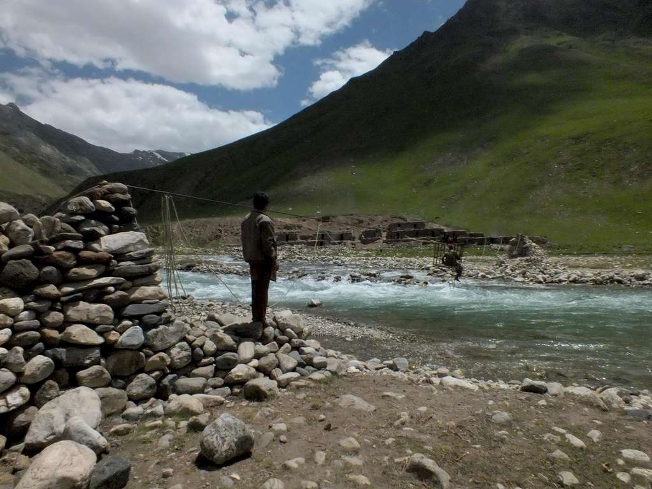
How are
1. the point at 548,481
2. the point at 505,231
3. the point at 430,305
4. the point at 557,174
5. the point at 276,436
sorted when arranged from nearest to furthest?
the point at 548,481
the point at 276,436
the point at 430,305
the point at 505,231
the point at 557,174

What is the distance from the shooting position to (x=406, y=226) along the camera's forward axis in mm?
53500

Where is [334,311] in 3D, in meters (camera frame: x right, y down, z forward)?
(0.34, 2.65, 17.30)

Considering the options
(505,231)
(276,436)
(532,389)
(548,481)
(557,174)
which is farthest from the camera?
(557,174)

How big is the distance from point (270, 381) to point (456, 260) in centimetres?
2088

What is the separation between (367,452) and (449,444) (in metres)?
0.96

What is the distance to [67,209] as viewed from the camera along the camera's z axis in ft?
20.2

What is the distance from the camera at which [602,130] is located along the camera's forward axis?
221ft

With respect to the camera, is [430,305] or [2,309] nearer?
[2,309]

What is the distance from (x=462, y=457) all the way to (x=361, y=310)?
503 inches

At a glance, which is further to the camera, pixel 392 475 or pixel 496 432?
pixel 496 432

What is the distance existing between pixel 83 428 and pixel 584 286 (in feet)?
84.2

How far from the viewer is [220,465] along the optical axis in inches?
174

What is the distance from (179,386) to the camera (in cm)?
622

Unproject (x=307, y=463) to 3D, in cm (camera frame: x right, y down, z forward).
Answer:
(-19, 226, 448)

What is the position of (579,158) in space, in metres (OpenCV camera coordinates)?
(36.64, -12.49, 62.81)

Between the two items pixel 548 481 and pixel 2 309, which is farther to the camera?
pixel 2 309

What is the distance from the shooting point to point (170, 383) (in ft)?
20.6

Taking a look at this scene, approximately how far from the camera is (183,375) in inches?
257

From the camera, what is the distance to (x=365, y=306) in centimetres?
1827

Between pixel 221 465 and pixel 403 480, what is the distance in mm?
1838

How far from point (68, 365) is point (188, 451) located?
2055 millimetres

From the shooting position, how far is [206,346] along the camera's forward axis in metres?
6.72
